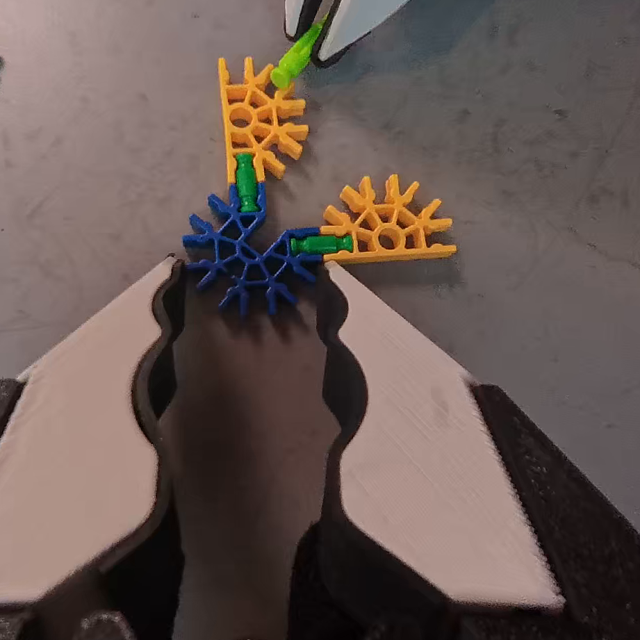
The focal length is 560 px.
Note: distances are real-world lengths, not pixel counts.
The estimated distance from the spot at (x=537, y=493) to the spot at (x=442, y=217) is 0.11 meters.
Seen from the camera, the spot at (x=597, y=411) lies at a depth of 0.17 meters.
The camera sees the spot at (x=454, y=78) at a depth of 0.18 meters.
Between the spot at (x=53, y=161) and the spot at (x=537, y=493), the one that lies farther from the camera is the spot at (x=53, y=161).
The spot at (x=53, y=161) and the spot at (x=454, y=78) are 0.12 meters apart.
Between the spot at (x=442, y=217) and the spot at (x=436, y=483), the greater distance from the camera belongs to the spot at (x=442, y=217).
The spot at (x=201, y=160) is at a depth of 0.16 meters.
